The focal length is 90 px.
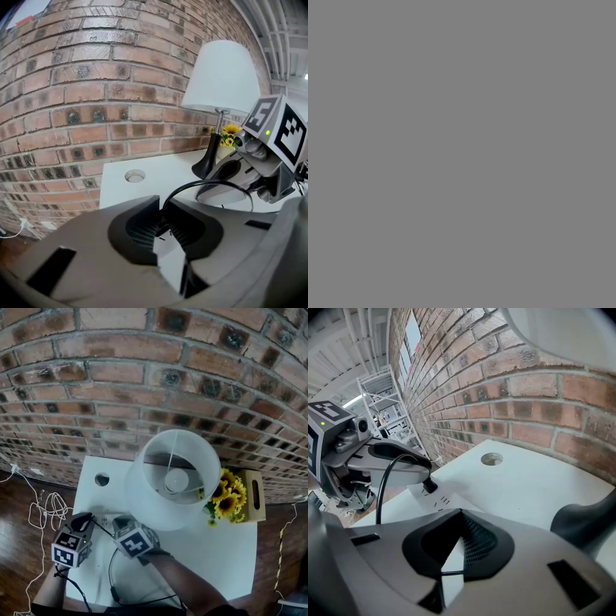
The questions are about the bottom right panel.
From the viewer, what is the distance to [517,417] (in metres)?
0.204

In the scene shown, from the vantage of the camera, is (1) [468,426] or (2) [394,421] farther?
(2) [394,421]

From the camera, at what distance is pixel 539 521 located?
0.306 feet

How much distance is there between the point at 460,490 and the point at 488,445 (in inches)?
7.12

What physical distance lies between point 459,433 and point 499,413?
259 millimetres

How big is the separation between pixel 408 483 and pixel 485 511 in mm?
119

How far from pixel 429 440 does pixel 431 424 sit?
0.348 metres

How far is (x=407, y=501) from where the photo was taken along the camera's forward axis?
0.588 ft

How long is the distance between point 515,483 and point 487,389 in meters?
0.260

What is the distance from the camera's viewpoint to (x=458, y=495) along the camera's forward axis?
0.472 ft

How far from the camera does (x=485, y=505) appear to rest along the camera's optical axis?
0.459ft

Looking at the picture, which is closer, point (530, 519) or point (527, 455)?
point (530, 519)

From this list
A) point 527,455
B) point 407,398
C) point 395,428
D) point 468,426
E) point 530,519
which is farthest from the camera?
point 395,428

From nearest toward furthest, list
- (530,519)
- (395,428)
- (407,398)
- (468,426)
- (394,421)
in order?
(530,519) → (468,426) → (407,398) → (394,421) → (395,428)

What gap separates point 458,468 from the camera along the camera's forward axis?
0.237 m

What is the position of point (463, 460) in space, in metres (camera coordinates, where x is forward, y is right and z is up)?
(0.263, 0.004, 0.004)

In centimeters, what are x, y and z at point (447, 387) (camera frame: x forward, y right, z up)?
(34.2, -6.4, 32.7)

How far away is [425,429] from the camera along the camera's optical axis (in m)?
0.995

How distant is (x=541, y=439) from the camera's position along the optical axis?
0.180m

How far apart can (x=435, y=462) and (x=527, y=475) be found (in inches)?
58.32

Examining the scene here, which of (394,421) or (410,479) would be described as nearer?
(410,479)

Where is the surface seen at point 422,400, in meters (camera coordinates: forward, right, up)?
(0.644, -0.325, 0.501)

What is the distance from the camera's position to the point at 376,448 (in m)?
0.103
